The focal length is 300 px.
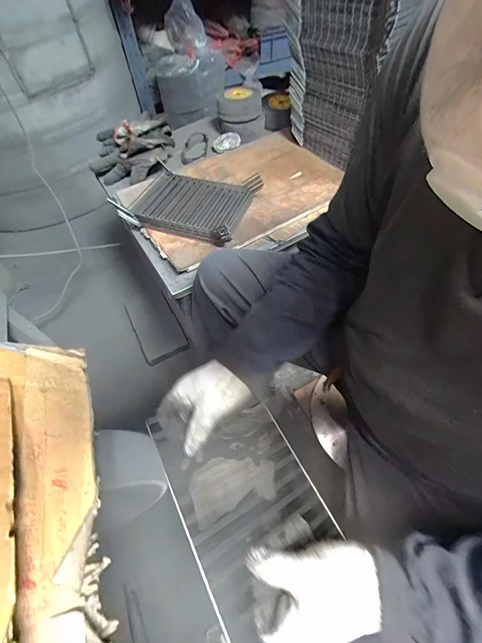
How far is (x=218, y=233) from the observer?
2.159 ft

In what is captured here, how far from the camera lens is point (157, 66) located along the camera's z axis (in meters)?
1.641

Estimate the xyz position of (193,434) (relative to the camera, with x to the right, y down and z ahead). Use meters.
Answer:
(-0.061, 0.144, 0.382)

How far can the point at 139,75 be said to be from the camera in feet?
6.109

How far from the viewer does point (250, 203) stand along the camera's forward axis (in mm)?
773

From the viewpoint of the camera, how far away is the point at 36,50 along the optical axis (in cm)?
106.0

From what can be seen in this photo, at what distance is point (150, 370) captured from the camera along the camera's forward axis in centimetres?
105.7

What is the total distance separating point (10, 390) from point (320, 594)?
1.096ft

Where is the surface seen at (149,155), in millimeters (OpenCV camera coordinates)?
(-257, -466, 835)

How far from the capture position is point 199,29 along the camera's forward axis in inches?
65.28

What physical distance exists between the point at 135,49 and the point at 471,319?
2403 millimetres

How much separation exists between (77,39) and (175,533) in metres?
1.859

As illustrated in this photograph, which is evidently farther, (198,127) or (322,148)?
(198,127)

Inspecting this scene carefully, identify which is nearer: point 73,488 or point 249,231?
point 73,488

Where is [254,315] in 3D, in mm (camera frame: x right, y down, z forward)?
(19, -9, 410)

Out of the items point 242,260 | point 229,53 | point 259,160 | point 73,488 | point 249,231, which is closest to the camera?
point 73,488

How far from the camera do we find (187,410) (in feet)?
1.280

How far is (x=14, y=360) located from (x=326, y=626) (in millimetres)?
369

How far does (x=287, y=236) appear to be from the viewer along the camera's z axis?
0.719m

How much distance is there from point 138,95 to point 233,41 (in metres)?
0.735

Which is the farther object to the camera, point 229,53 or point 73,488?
point 229,53

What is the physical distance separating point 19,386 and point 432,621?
38.9 centimetres

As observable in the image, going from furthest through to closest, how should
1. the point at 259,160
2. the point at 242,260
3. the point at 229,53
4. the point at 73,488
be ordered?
the point at 229,53, the point at 259,160, the point at 242,260, the point at 73,488
